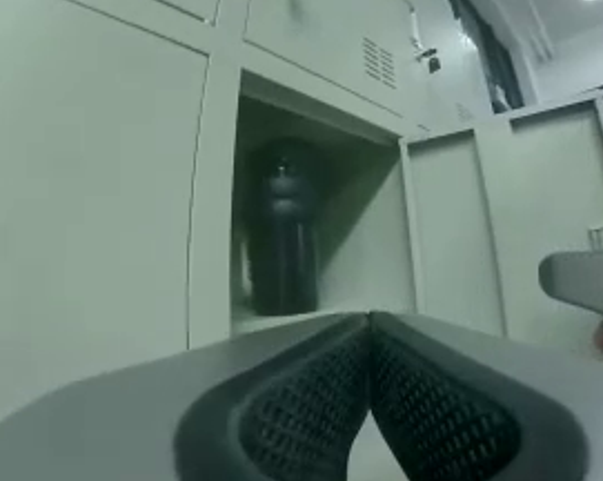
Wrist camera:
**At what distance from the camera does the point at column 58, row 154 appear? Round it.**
18 cm

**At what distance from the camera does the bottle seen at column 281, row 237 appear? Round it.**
37 cm

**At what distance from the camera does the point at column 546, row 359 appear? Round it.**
7 cm

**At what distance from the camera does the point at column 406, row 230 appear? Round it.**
44 cm

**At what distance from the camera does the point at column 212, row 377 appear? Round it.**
8 cm

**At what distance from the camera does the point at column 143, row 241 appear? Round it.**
21 cm

